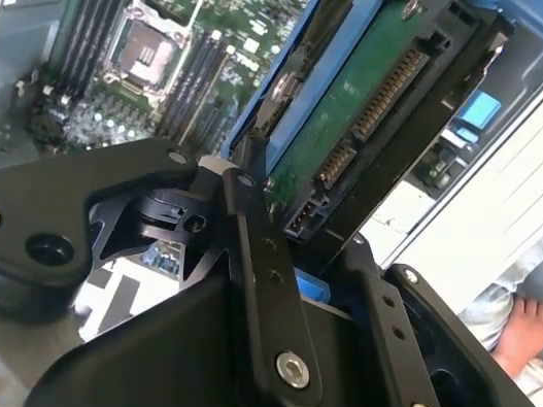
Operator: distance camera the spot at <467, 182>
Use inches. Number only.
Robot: 14.5
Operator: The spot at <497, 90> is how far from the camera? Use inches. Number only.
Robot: 14.4
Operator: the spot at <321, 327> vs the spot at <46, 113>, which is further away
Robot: spot at <46, 113>
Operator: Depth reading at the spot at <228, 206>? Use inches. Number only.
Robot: 4.0
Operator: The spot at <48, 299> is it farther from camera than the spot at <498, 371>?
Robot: nope
